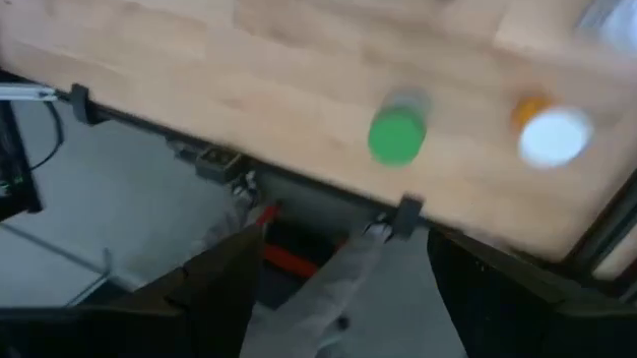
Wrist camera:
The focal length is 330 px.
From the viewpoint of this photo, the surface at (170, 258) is 2.001 meters away.
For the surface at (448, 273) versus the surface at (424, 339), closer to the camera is the surface at (448, 273).
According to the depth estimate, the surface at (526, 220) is 0.361 meters from the camera.
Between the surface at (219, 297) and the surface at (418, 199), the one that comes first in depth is the surface at (219, 297).
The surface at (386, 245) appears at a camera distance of 1.473 meters.
